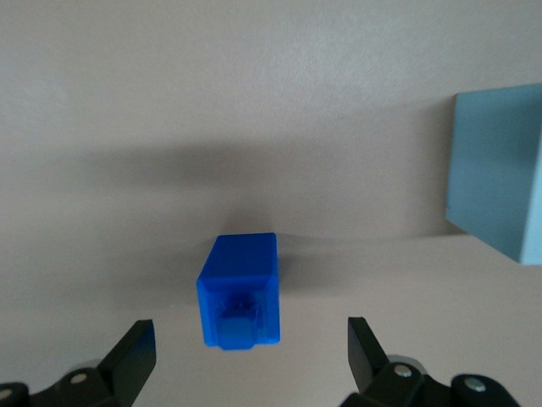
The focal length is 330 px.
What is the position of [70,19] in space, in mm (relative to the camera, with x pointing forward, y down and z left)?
(208, -119, 131)

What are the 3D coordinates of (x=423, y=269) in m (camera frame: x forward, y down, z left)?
(0.257, 0.052, -0.118)

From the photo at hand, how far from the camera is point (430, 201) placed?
0.242m

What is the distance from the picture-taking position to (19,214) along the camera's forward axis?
24.3cm

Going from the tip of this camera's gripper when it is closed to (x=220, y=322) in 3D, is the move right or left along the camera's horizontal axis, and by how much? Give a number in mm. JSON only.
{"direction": "left", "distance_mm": 20}

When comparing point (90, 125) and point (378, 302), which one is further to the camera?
point (378, 302)

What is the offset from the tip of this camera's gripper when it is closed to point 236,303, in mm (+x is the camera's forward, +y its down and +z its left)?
(32, 3, 12)

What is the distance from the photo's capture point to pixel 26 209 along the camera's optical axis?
242 millimetres

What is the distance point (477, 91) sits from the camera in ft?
0.662

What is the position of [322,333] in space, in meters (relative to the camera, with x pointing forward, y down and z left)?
(0.273, 0.109, -0.040)

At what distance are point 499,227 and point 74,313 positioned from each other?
312 mm

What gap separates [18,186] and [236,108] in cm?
17.1

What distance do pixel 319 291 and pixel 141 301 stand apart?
144mm

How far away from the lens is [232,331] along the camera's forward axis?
177mm

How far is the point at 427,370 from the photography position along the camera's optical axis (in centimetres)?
28.4

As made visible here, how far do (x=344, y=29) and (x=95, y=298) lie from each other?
275 millimetres

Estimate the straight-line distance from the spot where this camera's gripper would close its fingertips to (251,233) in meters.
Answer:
0.099

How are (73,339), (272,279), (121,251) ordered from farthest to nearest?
(73,339) > (121,251) > (272,279)

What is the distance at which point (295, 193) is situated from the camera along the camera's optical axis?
240 mm

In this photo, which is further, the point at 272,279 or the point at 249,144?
the point at 249,144

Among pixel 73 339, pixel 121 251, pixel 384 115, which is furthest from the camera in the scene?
pixel 73 339

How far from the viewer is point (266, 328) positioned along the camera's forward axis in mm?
191

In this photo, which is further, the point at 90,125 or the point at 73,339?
the point at 73,339

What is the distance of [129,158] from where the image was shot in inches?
9.14

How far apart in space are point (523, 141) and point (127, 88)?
236 mm

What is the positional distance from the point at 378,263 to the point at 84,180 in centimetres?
23.0

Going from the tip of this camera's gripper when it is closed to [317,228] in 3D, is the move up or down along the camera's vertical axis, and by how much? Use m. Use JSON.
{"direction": "up", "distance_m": 0.035}
